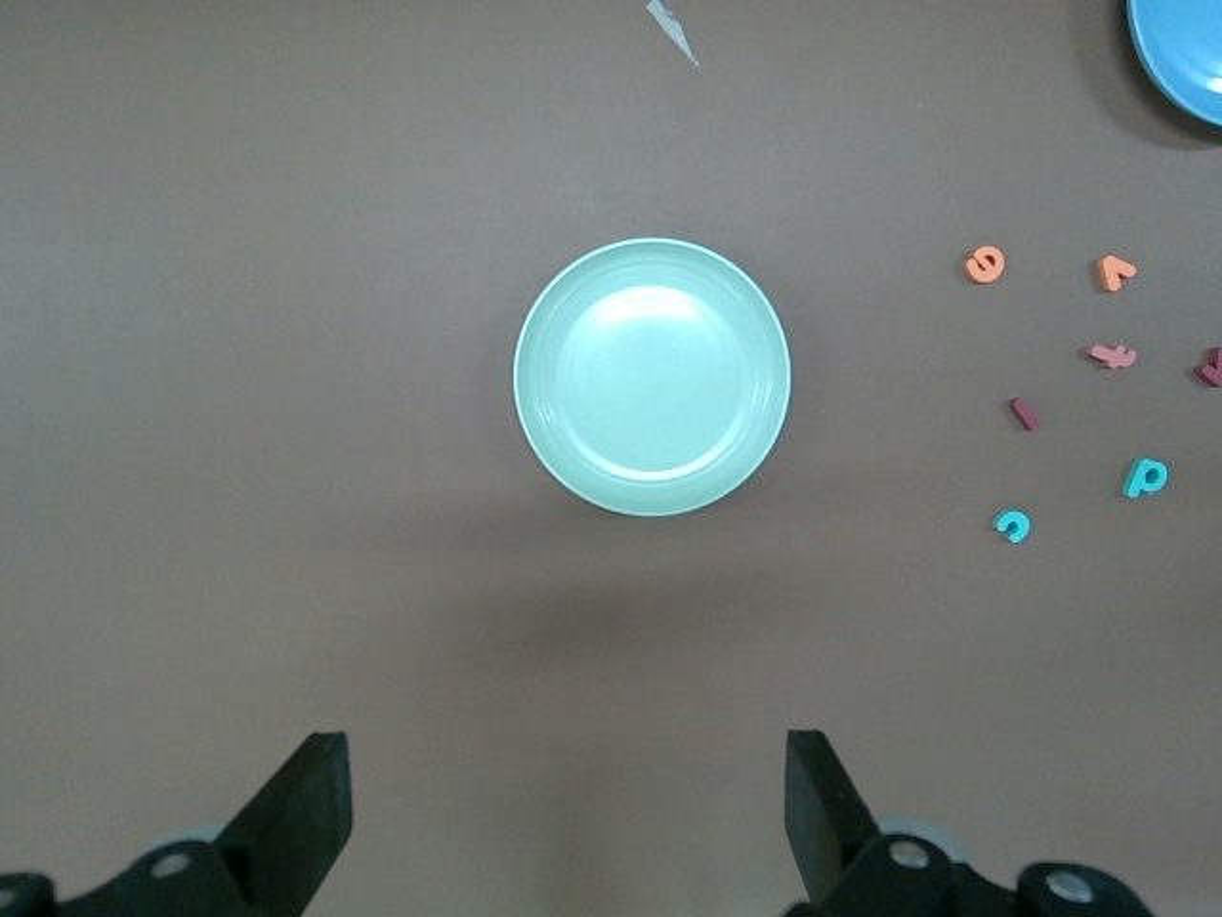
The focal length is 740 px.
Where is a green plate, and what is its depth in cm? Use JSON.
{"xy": [652, 363], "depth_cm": 54.3}
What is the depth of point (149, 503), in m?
0.56
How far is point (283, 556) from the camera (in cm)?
57.0
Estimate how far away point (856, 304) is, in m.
0.54
